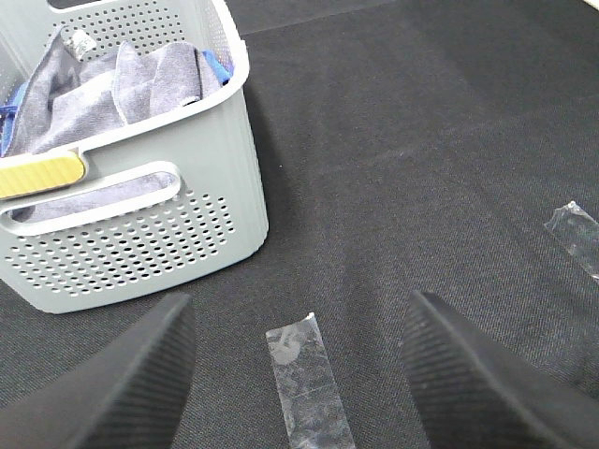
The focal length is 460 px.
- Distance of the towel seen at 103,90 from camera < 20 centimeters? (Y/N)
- N.
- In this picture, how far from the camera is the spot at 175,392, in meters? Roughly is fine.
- 0.10 meters.
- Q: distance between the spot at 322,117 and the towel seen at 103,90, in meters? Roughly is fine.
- 0.25 meters.
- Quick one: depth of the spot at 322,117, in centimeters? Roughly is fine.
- 57 centimeters.
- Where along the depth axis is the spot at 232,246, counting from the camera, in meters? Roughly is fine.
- 0.42 meters.
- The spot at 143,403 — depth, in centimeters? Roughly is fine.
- 8 centimeters.
